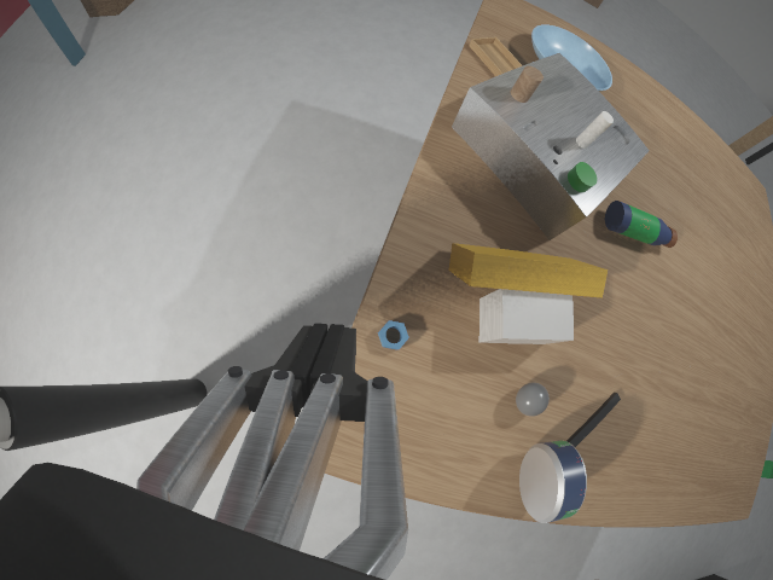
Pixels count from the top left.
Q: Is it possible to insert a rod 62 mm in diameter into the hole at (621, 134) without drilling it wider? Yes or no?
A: No.
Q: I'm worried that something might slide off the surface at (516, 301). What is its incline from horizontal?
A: 0°.
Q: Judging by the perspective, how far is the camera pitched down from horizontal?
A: 76°.
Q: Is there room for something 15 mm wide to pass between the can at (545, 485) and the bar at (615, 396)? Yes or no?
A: Yes.
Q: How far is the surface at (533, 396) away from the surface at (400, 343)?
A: 144 mm.
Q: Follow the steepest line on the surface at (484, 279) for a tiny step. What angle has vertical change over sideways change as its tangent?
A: 26°.
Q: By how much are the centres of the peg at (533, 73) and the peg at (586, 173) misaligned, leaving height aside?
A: 121 mm.
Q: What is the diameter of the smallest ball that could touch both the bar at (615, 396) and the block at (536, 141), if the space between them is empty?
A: 210 mm.
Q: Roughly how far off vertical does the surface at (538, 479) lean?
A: 0°.
